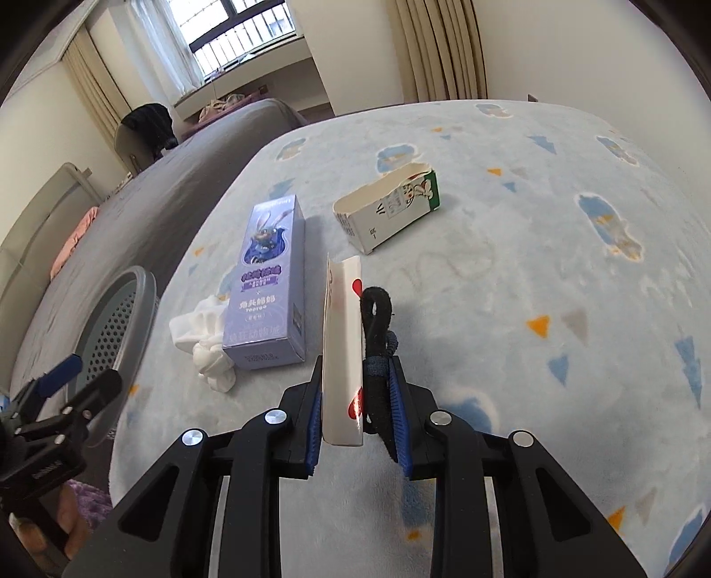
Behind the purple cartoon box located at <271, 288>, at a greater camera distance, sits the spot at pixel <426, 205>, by 0.041 m.
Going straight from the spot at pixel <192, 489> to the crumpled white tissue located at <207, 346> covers 0.129 m.
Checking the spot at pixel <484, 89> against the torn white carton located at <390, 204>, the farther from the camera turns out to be the spot at pixel <484, 89>.
